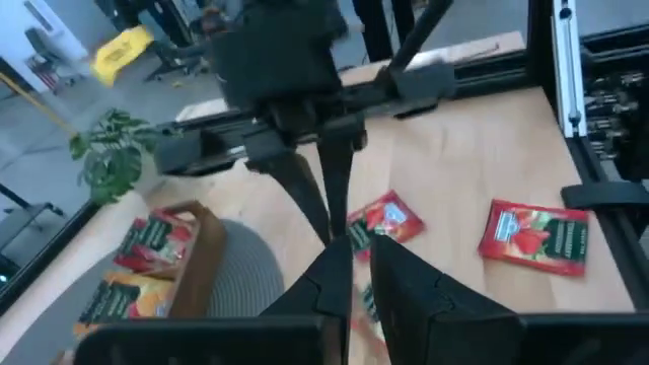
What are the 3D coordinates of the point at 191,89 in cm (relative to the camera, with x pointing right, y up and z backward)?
(-137.8, 97.3, -330.6)

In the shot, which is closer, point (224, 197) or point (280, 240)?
point (280, 240)

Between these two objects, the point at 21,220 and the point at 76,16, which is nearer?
the point at 21,220

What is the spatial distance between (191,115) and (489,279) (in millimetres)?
719

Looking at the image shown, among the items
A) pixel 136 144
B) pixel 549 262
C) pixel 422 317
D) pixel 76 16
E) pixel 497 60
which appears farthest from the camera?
pixel 76 16

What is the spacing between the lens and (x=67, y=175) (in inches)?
107.28

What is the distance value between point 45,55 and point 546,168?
5598 mm

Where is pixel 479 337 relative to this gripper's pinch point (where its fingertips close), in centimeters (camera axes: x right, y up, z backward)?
(1.0, -0.1, 6.6)

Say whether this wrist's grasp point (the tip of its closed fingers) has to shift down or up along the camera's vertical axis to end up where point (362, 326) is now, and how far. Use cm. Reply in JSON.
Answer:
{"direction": "down", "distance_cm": 10.0}

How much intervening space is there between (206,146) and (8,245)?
9.505ft

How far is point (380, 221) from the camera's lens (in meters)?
0.345

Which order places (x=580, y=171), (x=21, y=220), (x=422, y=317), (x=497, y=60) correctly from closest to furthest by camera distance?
1. (x=422, y=317)
2. (x=580, y=171)
3. (x=497, y=60)
4. (x=21, y=220)

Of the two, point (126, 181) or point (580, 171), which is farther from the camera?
point (126, 181)

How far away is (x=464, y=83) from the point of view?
1.499ft

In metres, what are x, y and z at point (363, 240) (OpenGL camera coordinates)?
(0.037, -0.056, -0.336)

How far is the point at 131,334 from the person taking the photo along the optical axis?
3.5 cm

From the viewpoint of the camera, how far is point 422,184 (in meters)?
0.370

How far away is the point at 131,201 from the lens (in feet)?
1.895

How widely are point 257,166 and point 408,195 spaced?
220mm

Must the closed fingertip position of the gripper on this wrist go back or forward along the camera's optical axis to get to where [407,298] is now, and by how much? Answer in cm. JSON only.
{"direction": "back", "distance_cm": 3.9}

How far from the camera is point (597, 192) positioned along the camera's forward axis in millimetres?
280

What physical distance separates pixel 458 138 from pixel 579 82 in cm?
13.0

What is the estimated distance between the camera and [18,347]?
0.402 m

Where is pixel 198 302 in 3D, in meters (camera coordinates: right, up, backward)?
(-0.131, -0.119, -0.333)

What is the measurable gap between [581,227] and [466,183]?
0.108 metres

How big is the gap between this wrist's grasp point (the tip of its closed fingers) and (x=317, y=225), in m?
0.089

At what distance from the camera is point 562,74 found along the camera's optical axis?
34.7 cm
